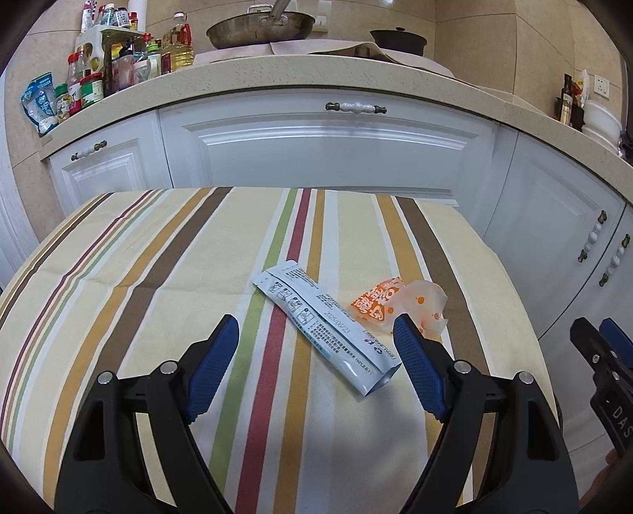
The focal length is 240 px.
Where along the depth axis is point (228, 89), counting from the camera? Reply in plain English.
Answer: The camera sees point (228, 89) at a depth of 33.9 centimeters.
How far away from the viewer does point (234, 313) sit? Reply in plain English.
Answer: Point (234, 313) has a depth from the camera of 18.3 centimeters.
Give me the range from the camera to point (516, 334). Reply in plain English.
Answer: Point (516, 334) lies at roughly 16.0 centimeters from the camera.
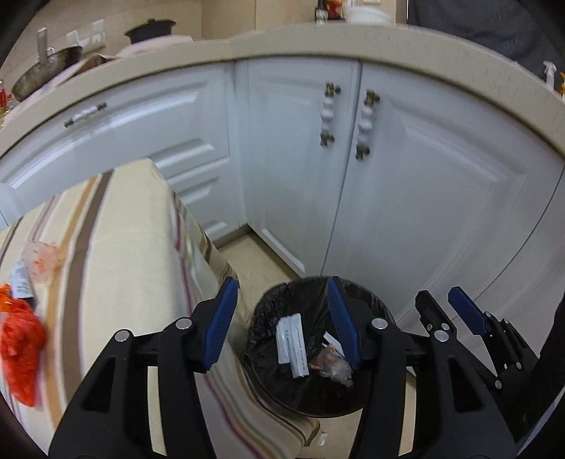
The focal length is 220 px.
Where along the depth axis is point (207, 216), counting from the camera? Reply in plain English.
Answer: The camera sees point (207, 216) at a depth of 75.3 centimeters.
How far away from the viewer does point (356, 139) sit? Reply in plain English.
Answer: Point (356, 139) has a depth from the camera of 31.2 centimeters.
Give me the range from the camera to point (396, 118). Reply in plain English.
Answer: Point (396, 118) lies at roughly 26.3 centimeters from the camera.
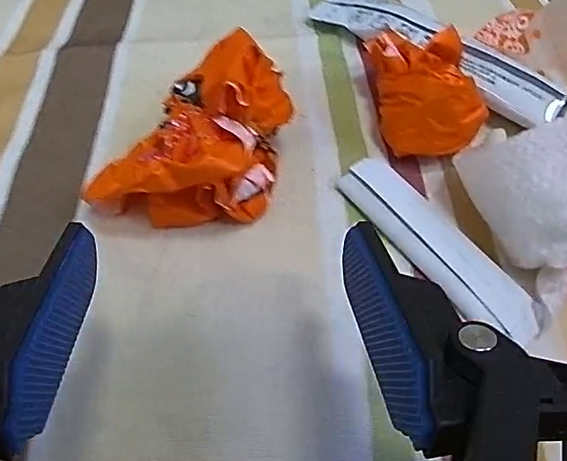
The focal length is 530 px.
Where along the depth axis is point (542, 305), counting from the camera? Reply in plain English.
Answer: The camera sees point (542, 305) at a depth of 17.1 centimeters.
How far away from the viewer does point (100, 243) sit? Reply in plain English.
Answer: Point (100, 243) has a depth from the camera of 17.7 centimeters.
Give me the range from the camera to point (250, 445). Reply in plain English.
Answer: Point (250, 445) lies at roughly 14.3 centimeters from the camera.
